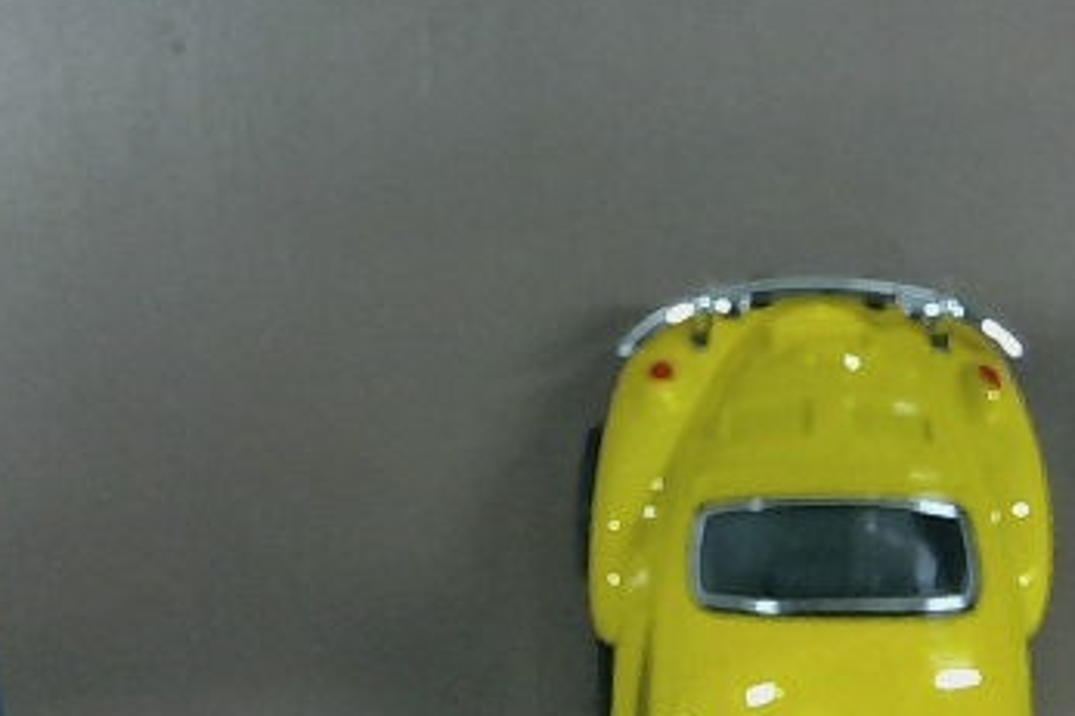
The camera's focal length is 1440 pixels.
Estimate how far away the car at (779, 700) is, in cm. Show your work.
True size ≈ 4.0 cm
Edge pixels: (608, 700), (1030, 700)
Size in pixels = 1030 - 608 = 422 px
Distance from the camera = focal length * true size / size in pixels = 1440 * 4.0 / 422 = 13.6 cm
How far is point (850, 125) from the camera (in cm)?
15.7
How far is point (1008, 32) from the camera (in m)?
0.156
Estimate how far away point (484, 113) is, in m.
0.157
